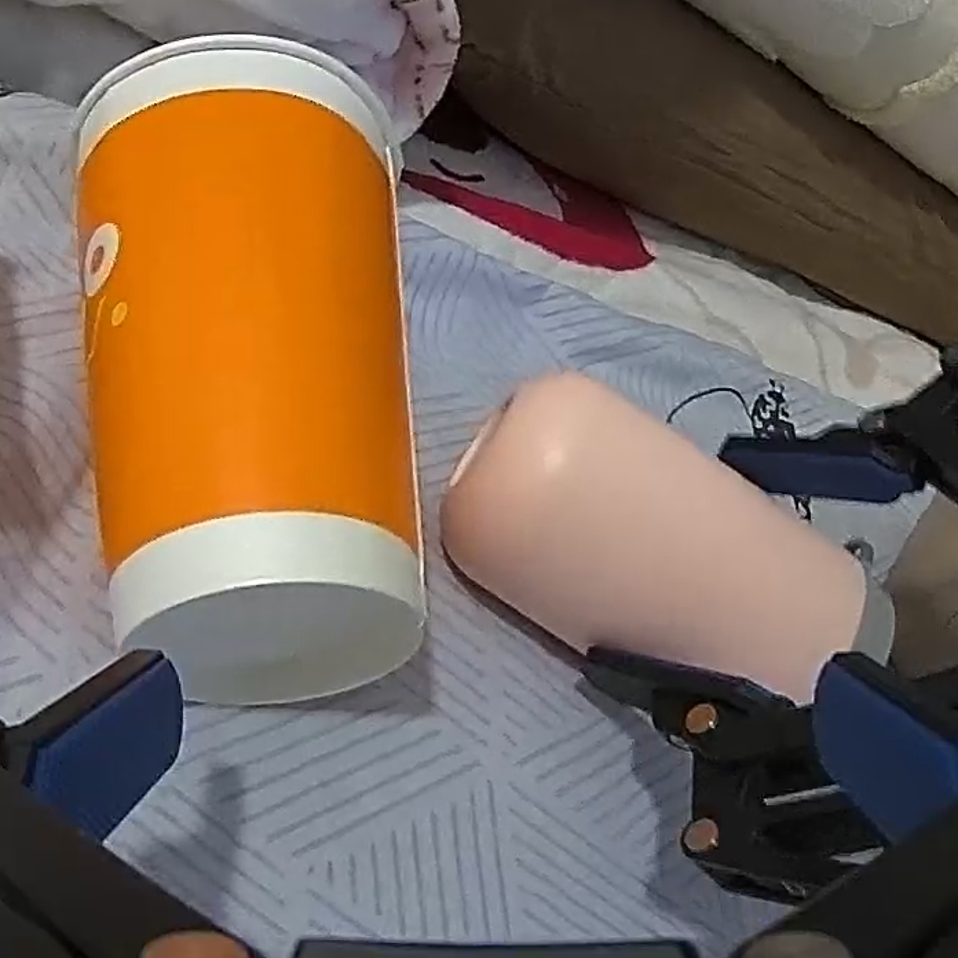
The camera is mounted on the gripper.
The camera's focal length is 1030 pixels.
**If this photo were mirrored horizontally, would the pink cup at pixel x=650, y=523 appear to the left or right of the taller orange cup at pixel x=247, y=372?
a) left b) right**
a)

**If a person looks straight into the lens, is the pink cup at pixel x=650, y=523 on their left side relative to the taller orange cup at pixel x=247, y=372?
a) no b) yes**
b)

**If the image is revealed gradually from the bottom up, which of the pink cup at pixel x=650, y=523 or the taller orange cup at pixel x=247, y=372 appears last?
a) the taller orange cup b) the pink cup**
a)

